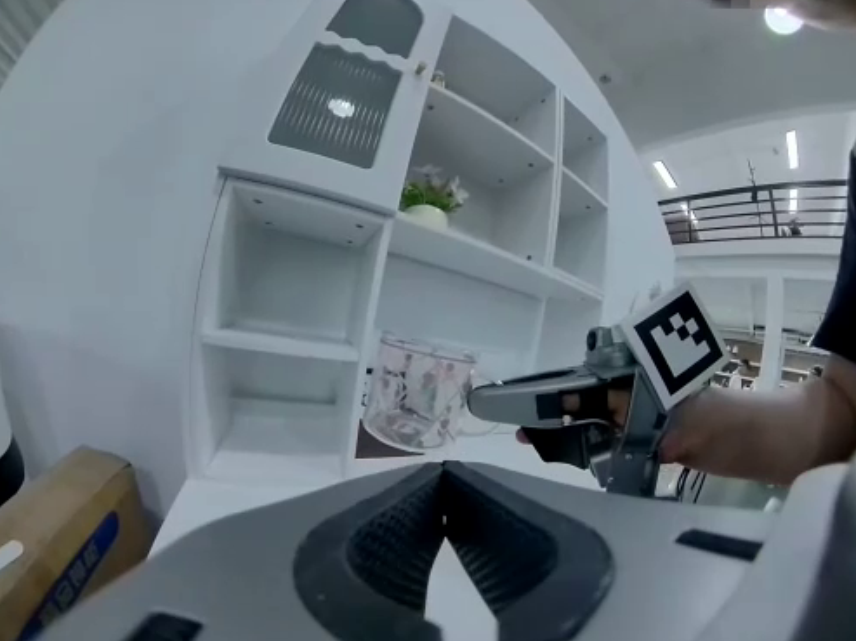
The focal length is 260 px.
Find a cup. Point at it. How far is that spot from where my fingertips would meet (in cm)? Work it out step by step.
Where the fingertips would meet: at (453, 446), depth ≈ 11.0 cm
Cup: at (419, 393), depth ≈ 19.2 cm
Forward = object depth - fingertip depth = 19.2 - 11.0 = 8.2 cm
Right of the fingertips ≈ -2.0 cm
Down from the fingertips ≈ -0.3 cm
Distance = √(forward² + right² + down²) = √(8.2² + (-2.0)² + (-0.3)²) = 8.4 cm
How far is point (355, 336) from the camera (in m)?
0.51
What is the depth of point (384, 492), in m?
0.08
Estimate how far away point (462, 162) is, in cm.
70.0
